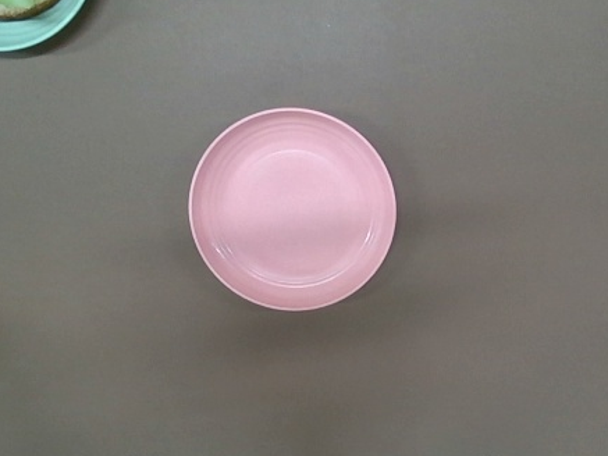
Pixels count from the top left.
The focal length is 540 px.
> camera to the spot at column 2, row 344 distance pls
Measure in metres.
Approx. 0.585 m
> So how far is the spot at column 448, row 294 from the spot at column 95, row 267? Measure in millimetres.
Approx. 366 mm
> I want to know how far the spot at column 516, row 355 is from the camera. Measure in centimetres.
Approx. 57.3 cm
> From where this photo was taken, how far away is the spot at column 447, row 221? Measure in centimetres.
Approx. 54.3 cm
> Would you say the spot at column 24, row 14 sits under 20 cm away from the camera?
No
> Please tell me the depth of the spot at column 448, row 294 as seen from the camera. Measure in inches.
Approx. 22.0 in
